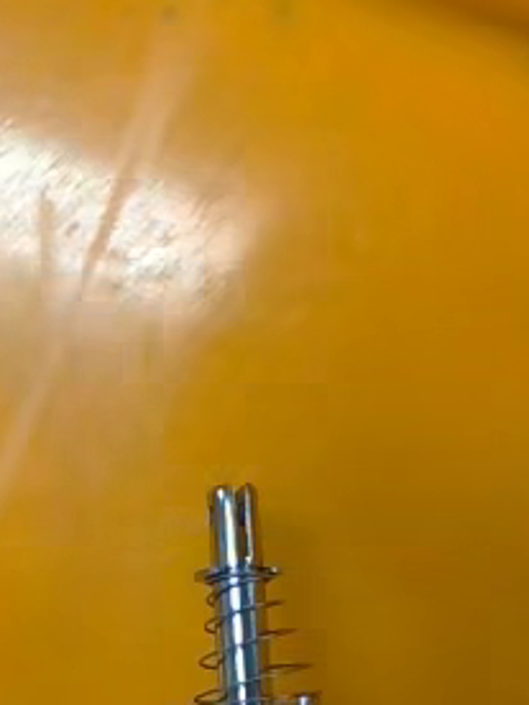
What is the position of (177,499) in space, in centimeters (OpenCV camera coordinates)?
(-1.1, 1.9, 13.2)

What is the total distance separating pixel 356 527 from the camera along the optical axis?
13.1cm

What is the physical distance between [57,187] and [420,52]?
53 mm

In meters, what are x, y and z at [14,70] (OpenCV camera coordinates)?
(-0.035, -0.039, 0.139)

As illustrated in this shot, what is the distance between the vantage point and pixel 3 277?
135 mm

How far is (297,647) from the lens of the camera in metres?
0.129

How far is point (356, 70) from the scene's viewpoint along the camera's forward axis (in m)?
0.139

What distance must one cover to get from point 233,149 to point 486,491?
5.7 cm

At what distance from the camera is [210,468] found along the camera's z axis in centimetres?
13.2

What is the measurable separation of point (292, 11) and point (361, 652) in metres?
0.087

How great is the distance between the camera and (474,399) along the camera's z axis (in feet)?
0.438

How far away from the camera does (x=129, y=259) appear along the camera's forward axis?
0.445 feet

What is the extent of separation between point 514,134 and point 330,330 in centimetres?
3.7

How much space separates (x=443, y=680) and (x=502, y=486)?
0.026 metres

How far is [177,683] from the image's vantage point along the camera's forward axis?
0.129m

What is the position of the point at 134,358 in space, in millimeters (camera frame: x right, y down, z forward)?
(-17, 1, 134)

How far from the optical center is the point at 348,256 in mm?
136
